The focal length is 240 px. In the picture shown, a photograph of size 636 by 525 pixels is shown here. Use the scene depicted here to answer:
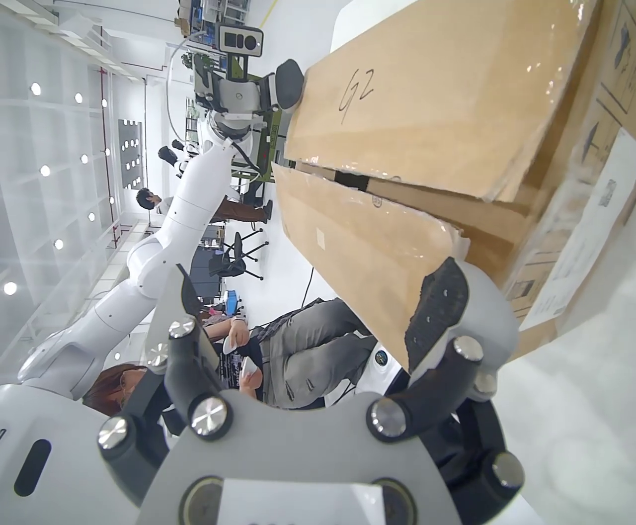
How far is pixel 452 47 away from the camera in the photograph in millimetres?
123

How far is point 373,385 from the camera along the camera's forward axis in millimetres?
769

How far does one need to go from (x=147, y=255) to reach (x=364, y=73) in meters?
0.523

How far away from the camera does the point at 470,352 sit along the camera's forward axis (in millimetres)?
66

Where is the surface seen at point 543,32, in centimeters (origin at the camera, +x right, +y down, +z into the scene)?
(9.9, -9.4, 8.3)

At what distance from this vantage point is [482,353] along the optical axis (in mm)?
66

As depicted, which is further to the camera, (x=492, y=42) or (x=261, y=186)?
(x=261, y=186)

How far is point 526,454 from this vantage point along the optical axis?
0.219 meters

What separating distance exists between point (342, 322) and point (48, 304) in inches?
308.87

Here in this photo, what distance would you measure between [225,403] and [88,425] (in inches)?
18.30

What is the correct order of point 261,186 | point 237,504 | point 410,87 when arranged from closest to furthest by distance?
point 237,504 < point 410,87 < point 261,186

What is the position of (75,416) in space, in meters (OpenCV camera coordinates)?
(-0.350, 0.243, 0.323)

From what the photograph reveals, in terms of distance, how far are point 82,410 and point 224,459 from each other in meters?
0.491

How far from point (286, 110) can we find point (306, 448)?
369 mm

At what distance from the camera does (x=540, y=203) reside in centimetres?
10.3

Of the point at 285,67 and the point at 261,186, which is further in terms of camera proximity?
the point at 261,186

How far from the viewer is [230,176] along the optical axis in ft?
1.631

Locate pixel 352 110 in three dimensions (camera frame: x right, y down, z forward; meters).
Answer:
(0.037, -0.128, 0.207)

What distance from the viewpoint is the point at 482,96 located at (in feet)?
0.348

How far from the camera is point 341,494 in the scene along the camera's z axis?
1.78 inches

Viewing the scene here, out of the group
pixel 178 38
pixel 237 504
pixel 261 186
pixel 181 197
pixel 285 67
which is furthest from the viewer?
pixel 178 38

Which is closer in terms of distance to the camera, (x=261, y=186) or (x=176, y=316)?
(x=176, y=316)

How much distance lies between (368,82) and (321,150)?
81 mm
